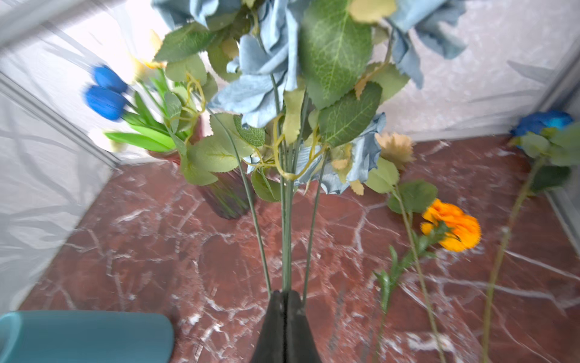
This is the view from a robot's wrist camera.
[request] How far into the scene is pixel (147, 285), counting from the camera, in cm? Number only.
[reply] 44.6
[request] Identify the one closer to the camera: pixel (108, 265) or pixel (467, 131).
[reply] pixel (467, 131)
[request] ok so pixel (433, 145) and pixel (91, 279), which one is further away from the camera in this shot
[reply] pixel (91, 279)
[request] Given 30 centimeters, is pixel (109, 279) nearer the camera than that?
[reply] no
[request] Any idea how far pixel (91, 279) is from pixel (108, 265), in cm? Number only.
[reply] 4.7
[request] How far would I have to move to get from pixel (109, 279) to pixel (433, 145) in a straight line, in cm? Number only.
[reply] 78.1
